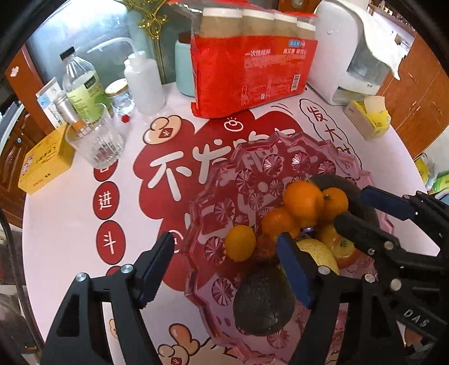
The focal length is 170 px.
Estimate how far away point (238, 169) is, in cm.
18.7
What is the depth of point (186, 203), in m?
0.229
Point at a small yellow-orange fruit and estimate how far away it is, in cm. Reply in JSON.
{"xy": [241, 243], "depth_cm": 16.0}
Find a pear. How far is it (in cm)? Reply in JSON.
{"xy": [320, 254], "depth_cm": 14.1}
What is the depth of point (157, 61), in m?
0.314
